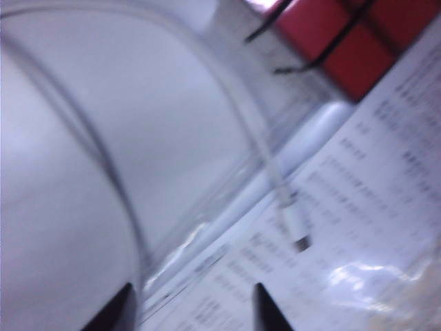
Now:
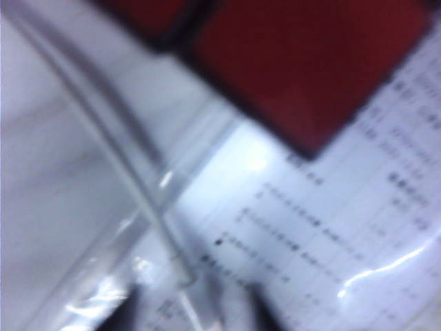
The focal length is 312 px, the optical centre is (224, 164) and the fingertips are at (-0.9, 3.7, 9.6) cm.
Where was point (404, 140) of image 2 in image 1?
[413, 132]
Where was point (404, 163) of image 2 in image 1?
[414, 147]
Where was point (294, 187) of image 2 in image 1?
[346, 159]
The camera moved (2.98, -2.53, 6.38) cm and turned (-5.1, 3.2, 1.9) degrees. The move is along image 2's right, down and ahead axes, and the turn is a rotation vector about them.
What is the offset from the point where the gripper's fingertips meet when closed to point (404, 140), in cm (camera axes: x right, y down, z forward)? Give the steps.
Match in image 1: (413, 132)
Lens distortion: small
Without the rotation = (413, 132) rotated by (5.1, -3.2, -1.9) degrees = (391, 99)
Disparity in y = 99 - 140 = -41 px
Pixels from centre = 99 - 164 = -65 px
Depth = (focal length * move down - pixels from centre * move ahead) / disparity = (312 * (-2.53) - (-65) * 6.38) / (-41) = (-789.36 - (-414.7)) / (-41) = -374.66 / (-41) = 9.1 cm
Right of the camera = (x - centre x) * depth / focal length = (404 - 224) * 9.1 / 312 = 5.2 cm
Down from the camera = (y - centre y) * depth / focal length = (140 - 164) * 9.1 / 312 = -0.7 cm
Offset = (right, down, depth) - fingertips = (5.2, -0.7, 9.1) - (-0.9, 3.7, 9.6) = (6.1, -4.4, -0.5) cm
Between the fingers? no
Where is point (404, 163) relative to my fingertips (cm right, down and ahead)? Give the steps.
Match in image 1: (414, 147)
Lens distortion: small
Without the rotation = (414, 147) rotated by (5.1, -3.2, -1.9) degrees = (391, 114)
Disparity in y = 114 - 163 = -49 px
Pixels from centre = 114 - 164 = -50 px
Depth = (focal length * move down - pixels from centre * move ahead) / disparity = (312 * (-2.53) - (-50) * 6.38) / (-49) = (-789.36 - (-319)) / (-49) = -470.36 / (-49) = 9.6 cm
Right of the camera = (x - centre x) * depth / focal length = (404 - 224) * 9.6 / 312 = 5.5 cm
Down from the camera = (y - centre y) * depth / focal length = (163 - 164) * 9.6 / 312 = 0.0 cm
Offset = (right, down, depth) - fingertips = (5.5, 0.0, 9.6) - (-0.9, 3.7, 9.6) = (6.4, -3.7, 0.0) cm
Between the fingers? no
